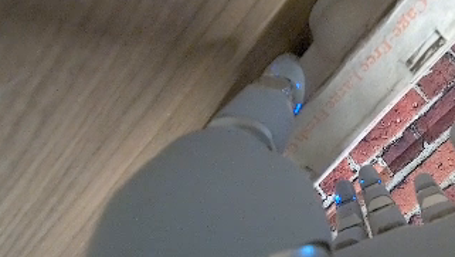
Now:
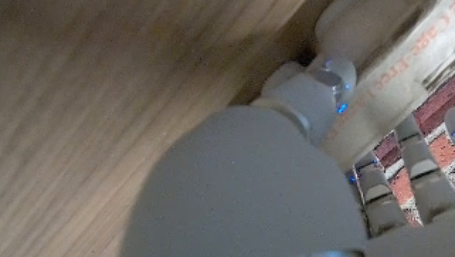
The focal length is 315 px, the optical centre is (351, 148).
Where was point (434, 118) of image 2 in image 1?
[441, 123]
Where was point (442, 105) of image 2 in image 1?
[450, 110]
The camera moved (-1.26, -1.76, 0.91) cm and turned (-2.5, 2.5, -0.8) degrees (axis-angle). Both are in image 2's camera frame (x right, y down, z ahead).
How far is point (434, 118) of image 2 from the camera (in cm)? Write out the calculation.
Match in image 1: (441, 123)
Lens distortion: small
With the camera's turn undone = (441, 123) rotated by (2.5, -2.5, 0.8) degrees = (427, 111)
Parallax in x = 427 − 434 = -7 px, too small to triangulate
Estimated depth ≈ 65.8 cm
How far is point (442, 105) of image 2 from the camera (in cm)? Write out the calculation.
Match in image 1: (450, 110)
Lens distortion: small
With the camera's turn undone = (450, 110) rotated by (2.5, -2.5, 0.8) degrees = (436, 98)
Parallax in y = 98 − 105 = -7 px, too small to triangulate
Estimated depth ≈ 65.4 cm
